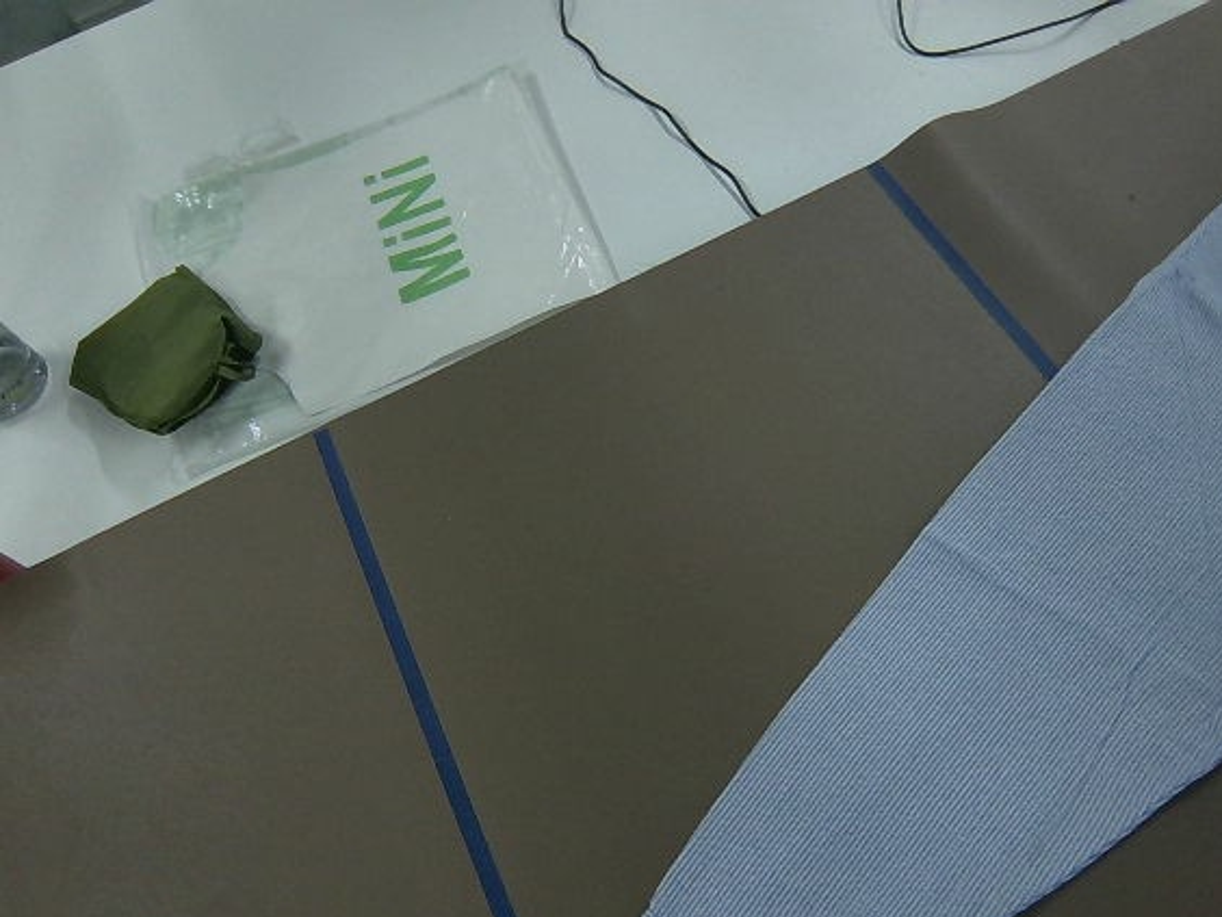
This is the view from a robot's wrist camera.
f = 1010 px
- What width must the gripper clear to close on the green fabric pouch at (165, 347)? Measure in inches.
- Approx. 4.6 in
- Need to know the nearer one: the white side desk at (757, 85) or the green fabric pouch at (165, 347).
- The green fabric pouch
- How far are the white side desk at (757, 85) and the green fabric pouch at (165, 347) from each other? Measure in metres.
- Approx. 0.527 m
